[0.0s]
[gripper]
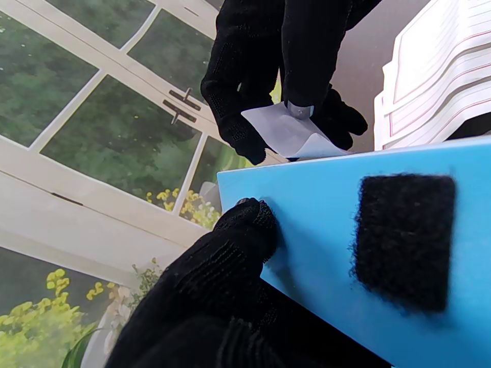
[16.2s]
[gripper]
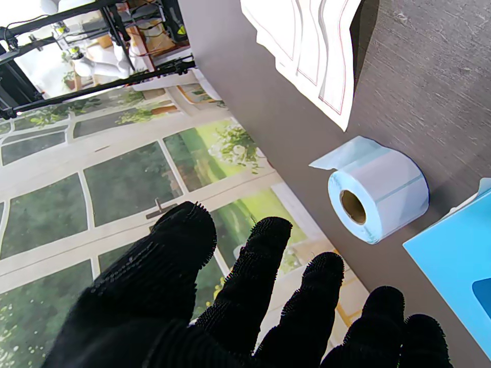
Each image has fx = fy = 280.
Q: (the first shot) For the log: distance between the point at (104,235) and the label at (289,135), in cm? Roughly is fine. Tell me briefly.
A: Roughly 36 cm in a straight line.
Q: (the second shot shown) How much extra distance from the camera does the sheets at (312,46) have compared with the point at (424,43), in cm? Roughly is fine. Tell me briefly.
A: 13 cm farther.
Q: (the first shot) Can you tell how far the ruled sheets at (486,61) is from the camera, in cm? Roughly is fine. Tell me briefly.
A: Roughly 22 cm from the viewpoint.
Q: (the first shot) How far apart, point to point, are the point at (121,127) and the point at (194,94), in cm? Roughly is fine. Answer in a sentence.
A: The distance is about 18 cm.
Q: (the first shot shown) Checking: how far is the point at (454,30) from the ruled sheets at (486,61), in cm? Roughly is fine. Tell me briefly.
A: Roughly 6 cm in a straight line.
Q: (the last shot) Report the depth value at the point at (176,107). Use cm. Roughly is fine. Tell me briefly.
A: Depth: 87 cm.
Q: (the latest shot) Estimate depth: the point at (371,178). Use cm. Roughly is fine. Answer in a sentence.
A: That's 26 cm.
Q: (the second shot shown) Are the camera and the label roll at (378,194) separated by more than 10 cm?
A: Yes.
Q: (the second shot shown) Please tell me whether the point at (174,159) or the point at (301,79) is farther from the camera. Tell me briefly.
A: Farther: the point at (174,159)
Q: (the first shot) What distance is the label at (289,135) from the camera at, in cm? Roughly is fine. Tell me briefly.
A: Roughly 15 cm from the viewpoint.
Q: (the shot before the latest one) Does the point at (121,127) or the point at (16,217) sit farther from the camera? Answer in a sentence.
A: That would be the point at (121,127).
